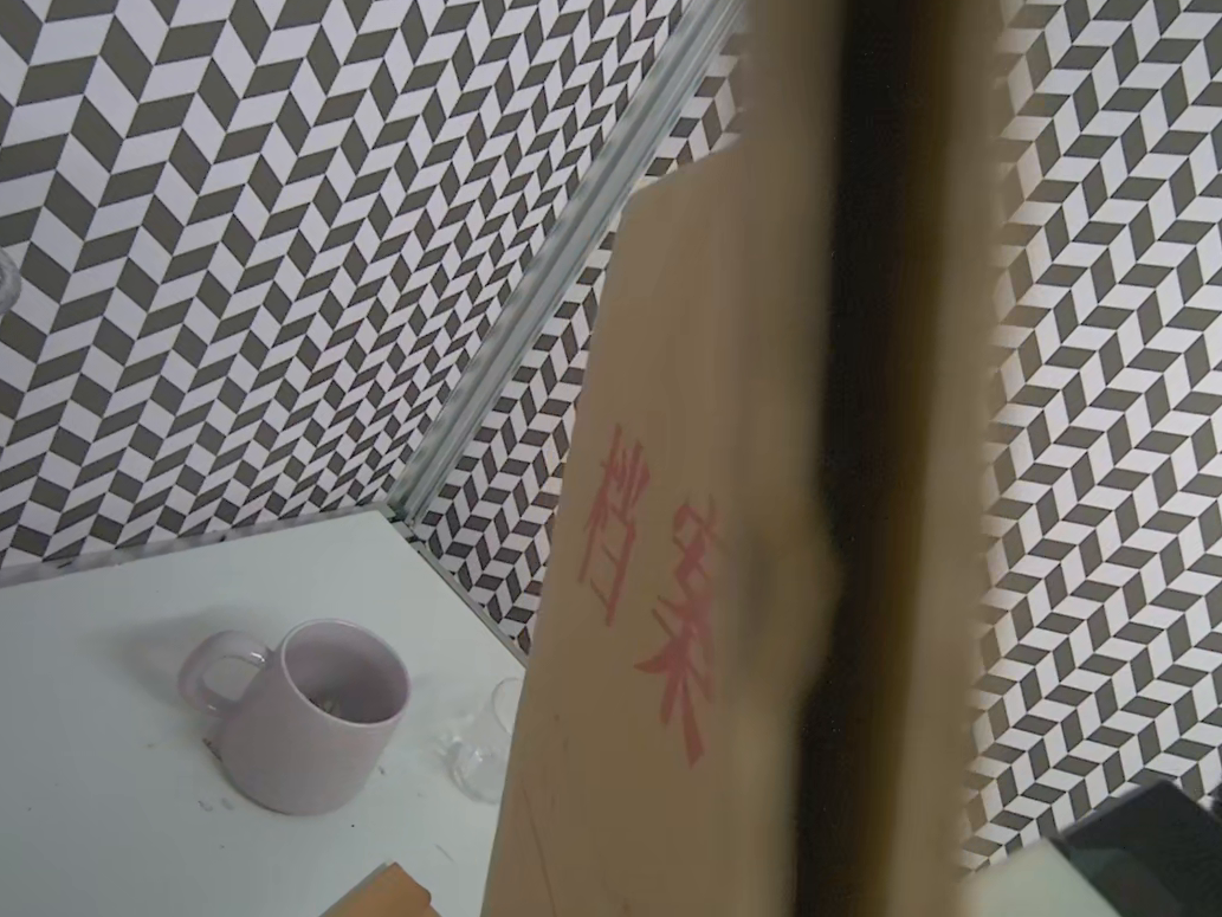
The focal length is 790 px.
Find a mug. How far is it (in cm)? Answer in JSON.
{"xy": [309, 725], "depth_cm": 50.7}
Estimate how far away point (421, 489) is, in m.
0.86
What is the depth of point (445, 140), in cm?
58.0
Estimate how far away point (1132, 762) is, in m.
0.71
